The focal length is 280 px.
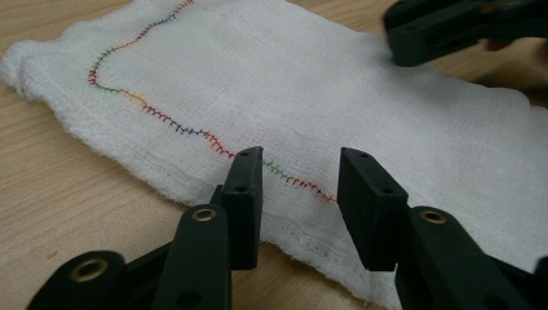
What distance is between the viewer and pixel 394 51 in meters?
0.135

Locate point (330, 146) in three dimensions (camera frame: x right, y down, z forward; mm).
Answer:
(24, -3, 115)

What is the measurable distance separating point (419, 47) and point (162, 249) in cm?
13.4

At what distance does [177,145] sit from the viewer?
0.340ft

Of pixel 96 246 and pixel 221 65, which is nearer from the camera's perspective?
pixel 96 246

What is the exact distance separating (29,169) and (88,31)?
0.076 meters

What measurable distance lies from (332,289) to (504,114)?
0.455ft

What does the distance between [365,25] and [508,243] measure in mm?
155

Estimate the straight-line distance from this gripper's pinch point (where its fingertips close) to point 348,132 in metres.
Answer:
0.030

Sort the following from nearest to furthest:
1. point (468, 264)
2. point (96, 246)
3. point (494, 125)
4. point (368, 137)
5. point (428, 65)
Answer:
point (468, 264) < point (96, 246) < point (368, 137) < point (494, 125) < point (428, 65)

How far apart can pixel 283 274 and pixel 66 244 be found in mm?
76

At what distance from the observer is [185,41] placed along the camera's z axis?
0.146 meters

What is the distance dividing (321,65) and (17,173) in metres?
0.144

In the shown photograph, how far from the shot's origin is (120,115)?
11.7cm

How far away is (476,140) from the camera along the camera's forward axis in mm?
138

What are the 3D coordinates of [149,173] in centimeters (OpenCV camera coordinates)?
(-4.8, 0.7, 10.7)

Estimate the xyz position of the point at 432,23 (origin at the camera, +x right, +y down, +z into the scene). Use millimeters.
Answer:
(70, -58, 122)

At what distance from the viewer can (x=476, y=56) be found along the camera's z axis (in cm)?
19.9

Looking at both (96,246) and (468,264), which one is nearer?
(468,264)

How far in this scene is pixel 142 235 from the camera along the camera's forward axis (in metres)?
0.100

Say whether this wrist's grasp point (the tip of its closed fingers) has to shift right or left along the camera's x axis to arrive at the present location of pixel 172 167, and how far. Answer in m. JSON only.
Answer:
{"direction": "left", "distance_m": 0.047}

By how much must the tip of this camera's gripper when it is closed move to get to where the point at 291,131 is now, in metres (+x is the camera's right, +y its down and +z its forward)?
(-0.003, -0.016, 0.003)

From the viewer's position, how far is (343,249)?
0.302ft

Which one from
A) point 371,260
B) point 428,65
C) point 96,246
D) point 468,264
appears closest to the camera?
point 468,264

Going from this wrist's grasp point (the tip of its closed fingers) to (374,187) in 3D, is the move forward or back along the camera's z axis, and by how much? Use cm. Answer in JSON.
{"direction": "back", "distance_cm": 4.2}

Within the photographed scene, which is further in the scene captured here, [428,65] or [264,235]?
[428,65]

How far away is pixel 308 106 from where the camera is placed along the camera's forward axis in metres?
0.129
